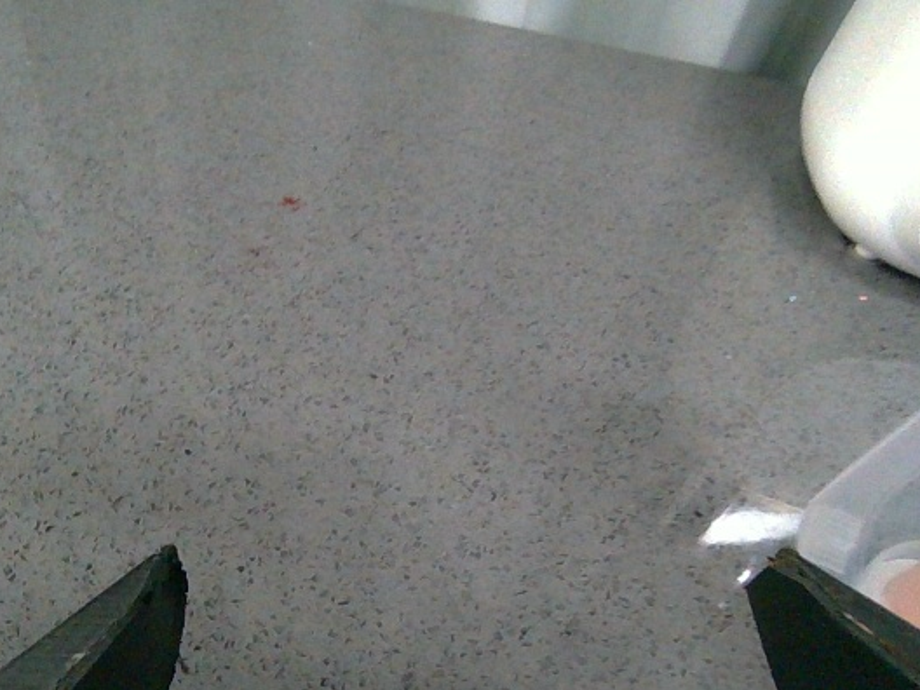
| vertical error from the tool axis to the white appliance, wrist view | 44 mm up. |
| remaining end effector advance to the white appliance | 266 mm. |
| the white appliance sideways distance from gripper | 208 mm right. |
